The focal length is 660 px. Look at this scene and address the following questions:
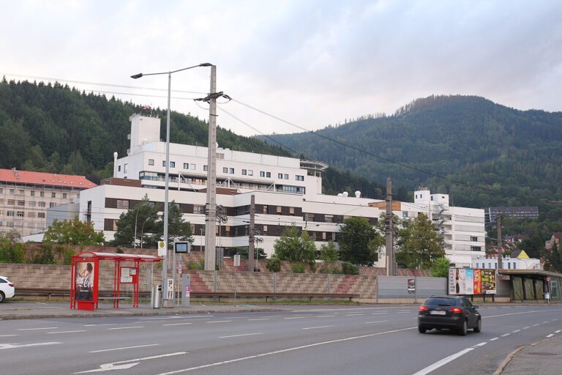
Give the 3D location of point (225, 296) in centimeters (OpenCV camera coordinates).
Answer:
(-366, 725, 4347)

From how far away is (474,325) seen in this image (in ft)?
79.8

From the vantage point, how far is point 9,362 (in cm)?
1237

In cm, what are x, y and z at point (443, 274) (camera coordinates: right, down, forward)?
(1705, 912, 6900)

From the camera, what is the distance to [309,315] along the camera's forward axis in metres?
33.6

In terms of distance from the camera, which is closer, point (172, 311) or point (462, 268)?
point (172, 311)

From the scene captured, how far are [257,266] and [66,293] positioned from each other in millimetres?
38226

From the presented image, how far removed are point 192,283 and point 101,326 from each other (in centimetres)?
2026

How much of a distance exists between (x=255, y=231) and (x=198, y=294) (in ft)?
111

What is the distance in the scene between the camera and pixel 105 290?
38469 mm

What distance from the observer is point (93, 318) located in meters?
26.0

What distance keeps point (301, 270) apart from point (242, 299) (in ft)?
76.3

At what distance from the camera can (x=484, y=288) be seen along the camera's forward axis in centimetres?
6625

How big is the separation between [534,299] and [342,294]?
36677 millimetres

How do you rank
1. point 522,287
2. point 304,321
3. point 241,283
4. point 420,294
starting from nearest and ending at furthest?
point 304,321
point 241,283
point 420,294
point 522,287

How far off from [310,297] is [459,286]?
20459mm

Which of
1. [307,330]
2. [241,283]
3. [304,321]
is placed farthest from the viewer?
[241,283]

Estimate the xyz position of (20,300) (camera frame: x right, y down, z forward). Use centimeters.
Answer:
(-1419, 615, 3569)

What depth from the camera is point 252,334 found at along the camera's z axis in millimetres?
20344

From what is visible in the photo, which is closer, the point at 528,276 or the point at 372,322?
the point at 372,322

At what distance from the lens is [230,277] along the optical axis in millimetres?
44031

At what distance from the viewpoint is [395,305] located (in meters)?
52.1

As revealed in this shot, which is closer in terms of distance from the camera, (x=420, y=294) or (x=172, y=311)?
(x=172, y=311)
